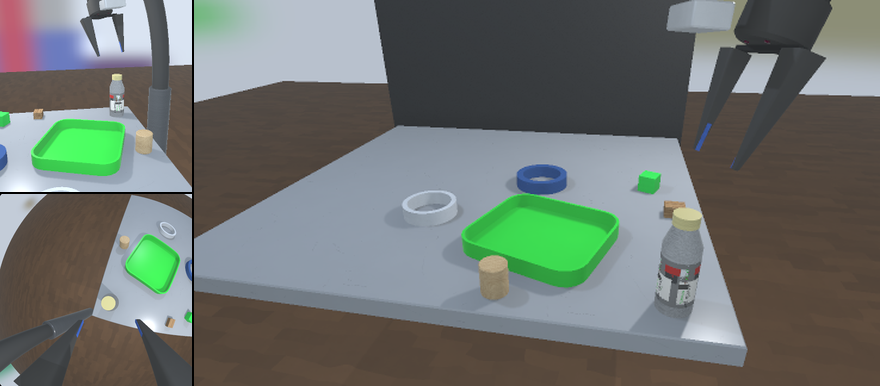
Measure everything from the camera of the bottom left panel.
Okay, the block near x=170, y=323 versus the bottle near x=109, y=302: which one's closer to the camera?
Comparing the block near x=170, y=323 and the bottle near x=109, y=302, the smaller distance from the camera belongs to the bottle.
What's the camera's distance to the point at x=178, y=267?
Along the camera's viewing axis, the point at x=178, y=267 is 247 millimetres out.
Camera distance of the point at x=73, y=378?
The z-distance from the camera to the point at x=73, y=378 is 961 millimetres.
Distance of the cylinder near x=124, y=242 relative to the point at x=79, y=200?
Measured in 3D, the distance from the point at x=79, y=200 to the cylinder near x=124, y=242 is 2247 millimetres.
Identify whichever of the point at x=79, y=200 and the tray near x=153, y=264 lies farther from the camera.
Between the point at x=79, y=200 and the tray near x=153, y=264, the more distant from the lens is the point at x=79, y=200.
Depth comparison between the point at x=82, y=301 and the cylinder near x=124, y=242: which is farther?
Of the point at x=82, y=301 and the cylinder near x=124, y=242, the one with the larger depth is the point at x=82, y=301.
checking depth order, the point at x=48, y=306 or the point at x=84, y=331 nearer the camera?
Depth-wise, of the point at x=48, y=306 and the point at x=84, y=331, the nearer is the point at x=84, y=331.
